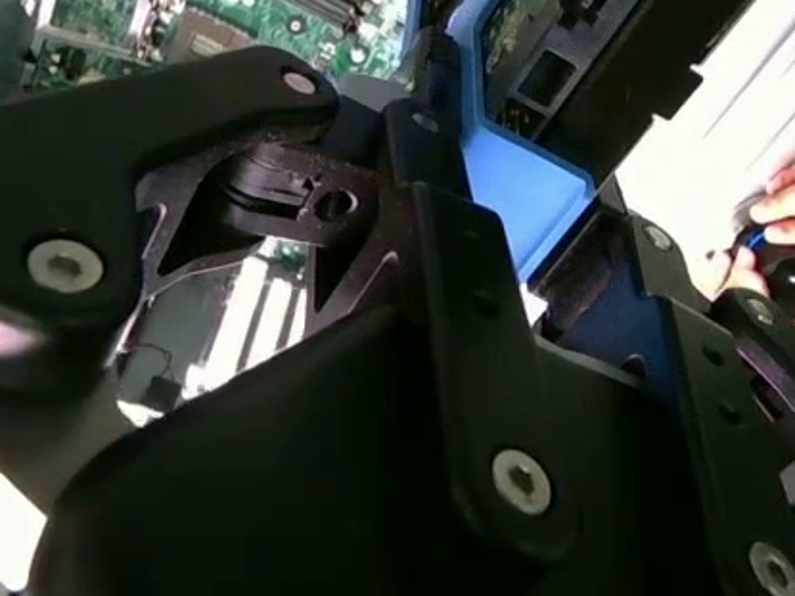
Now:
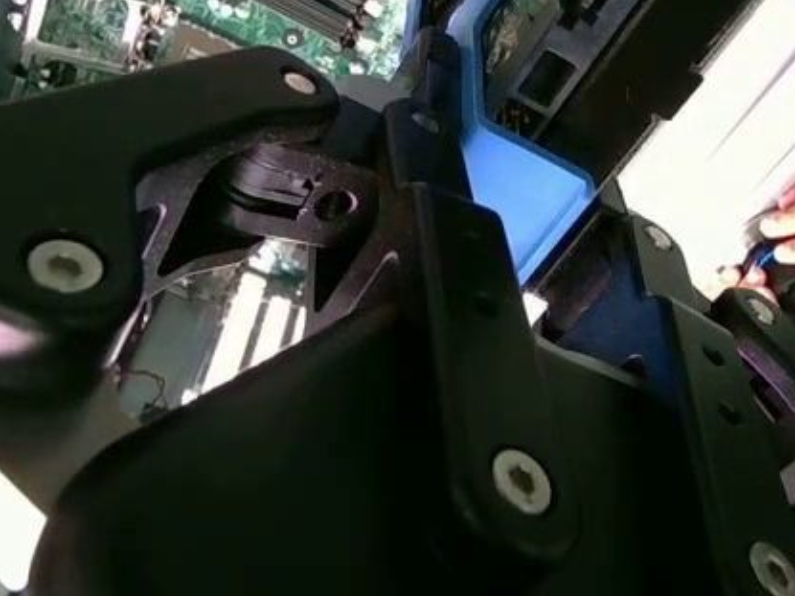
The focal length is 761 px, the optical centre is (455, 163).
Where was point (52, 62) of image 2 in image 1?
[62, 47]
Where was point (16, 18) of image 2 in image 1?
[29, 3]
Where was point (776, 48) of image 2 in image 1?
[763, 35]
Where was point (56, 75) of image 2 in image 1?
[65, 61]
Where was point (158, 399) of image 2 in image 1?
[165, 372]
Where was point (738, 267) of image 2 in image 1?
[727, 251]
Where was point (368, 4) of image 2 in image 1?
out of view
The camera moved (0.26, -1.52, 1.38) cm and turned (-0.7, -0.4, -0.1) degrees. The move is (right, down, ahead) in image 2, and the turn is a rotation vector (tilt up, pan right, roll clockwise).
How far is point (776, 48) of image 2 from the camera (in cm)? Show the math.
In image 1: (763, 35)
Lens distortion: small
Corrected for the turn = (763, 35) rotated by (0.7, 0.4, 0.1) degrees = (770, 26)
Disparity in y = 26 - 48 = -22 px
Pixels from centre = 26 - 163 = -137 px
Depth = (focal length · move down - pixels from centre · move ahead) / disparity = (761 · (-1.52) - (-137) · 1.38) / (-22) = (-1156.72 - (-189.06)) / (-22) = -967.66 / (-22) = 44.0 cm
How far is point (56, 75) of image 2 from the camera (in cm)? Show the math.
In image 1: (65, 61)
Lens distortion: small
Corrected for the turn = (65, 61) rotated by (0.7, 0.4, 0.1) degrees = (71, 51)
Disparity in y = 51 - 75 = -24 px
Pixels from centre = 51 - 163 = -112 px
Depth = (focal length · move down - pixels from centre · move ahead) / disparity = (761 · (-1.52) - (-112) · 1.38) / (-24) = (-1156.72 - (-154.56)) / (-24) = -1002.16 / (-24) = 41.8 cm
